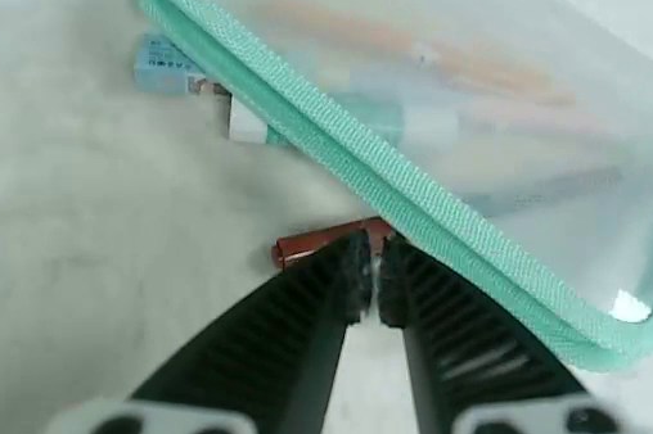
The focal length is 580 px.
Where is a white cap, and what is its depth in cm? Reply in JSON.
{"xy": [246, 127], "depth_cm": 19.4}
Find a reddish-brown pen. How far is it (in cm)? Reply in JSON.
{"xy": [289, 249], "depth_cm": 18.5}
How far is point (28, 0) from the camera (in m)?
0.209
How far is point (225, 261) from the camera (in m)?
0.189
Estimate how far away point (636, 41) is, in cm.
28.6
